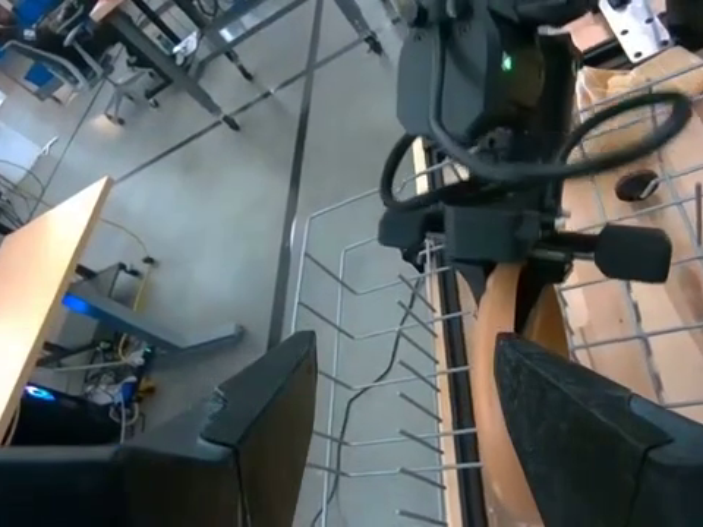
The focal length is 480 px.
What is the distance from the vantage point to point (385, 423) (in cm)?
152.3

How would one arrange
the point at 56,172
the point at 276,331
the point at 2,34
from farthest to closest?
1. the point at 56,172
2. the point at 2,34
3. the point at 276,331

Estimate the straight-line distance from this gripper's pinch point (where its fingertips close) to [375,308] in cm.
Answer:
164.1

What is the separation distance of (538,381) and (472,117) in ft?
0.600

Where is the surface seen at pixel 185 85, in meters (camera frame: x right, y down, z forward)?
(-1.070, -1.145, 3.082)

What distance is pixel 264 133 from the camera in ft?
9.688

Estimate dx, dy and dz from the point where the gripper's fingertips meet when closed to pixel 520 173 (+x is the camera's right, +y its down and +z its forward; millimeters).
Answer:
(73, -66, 129)

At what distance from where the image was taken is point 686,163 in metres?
0.517

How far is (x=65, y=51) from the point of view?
4.336 metres

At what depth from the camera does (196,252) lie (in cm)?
270.3

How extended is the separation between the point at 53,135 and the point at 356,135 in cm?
435.8

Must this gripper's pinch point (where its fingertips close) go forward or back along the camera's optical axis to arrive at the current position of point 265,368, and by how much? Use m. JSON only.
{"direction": "back", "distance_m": 0.026}

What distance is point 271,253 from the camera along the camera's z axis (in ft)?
7.576

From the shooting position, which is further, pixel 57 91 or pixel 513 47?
pixel 57 91

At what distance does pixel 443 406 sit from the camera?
52.3 centimetres

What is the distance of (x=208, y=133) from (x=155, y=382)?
73.13 inches

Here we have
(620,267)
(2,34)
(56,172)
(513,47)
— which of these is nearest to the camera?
(513,47)

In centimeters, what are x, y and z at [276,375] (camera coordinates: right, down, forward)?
(-1.3, 1.9, 8.0)

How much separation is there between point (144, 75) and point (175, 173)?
1564 millimetres

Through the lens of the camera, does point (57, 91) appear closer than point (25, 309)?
No

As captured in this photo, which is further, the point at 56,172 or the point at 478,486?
the point at 56,172

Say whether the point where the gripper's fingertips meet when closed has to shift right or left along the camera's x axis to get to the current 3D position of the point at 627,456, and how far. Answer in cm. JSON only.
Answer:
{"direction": "right", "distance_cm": 2.3}

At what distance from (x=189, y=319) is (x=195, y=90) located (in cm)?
159.0

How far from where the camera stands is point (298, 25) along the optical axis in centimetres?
350.1

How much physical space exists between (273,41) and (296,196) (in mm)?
1785

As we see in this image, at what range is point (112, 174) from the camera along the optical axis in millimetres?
4003

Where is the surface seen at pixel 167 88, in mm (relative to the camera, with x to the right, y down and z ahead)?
(-1663, -1583, 4334)
